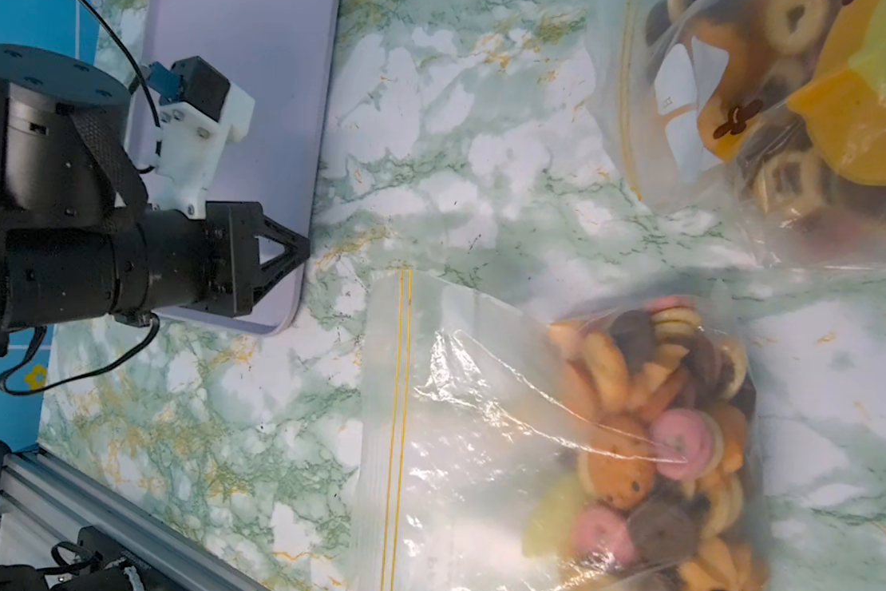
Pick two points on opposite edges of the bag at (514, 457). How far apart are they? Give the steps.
Real span ≈ 23.4 cm
Edges: (363, 446), (758, 476)
Span in pixels = sqrt((758 - 363)^2 + (476 - 446)^2) = 396 px
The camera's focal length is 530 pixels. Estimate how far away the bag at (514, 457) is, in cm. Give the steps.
Distance = focal length * real span / span in pixels = 530 * 23.4 / 396 = 31.3 cm
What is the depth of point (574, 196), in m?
0.324
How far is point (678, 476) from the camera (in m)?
0.253
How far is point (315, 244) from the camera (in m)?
0.422
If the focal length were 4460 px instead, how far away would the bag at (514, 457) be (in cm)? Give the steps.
Distance = focal length * real span / span in pixels = 4460 * 23.4 / 396 = 263.5 cm
